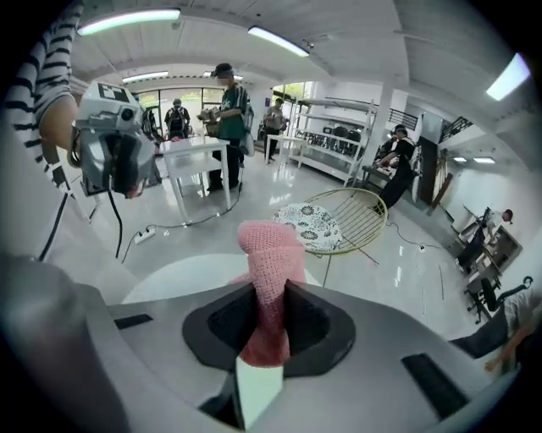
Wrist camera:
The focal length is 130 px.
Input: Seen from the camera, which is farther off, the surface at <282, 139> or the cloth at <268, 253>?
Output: the surface at <282, 139>
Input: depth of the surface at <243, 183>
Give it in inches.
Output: 84.4 in
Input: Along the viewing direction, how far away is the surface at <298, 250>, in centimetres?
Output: 10.8 cm
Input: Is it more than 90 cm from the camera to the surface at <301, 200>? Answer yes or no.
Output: yes
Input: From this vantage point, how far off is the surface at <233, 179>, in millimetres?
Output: 1851 mm
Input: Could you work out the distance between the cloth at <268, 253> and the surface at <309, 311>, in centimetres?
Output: 5.0 cm
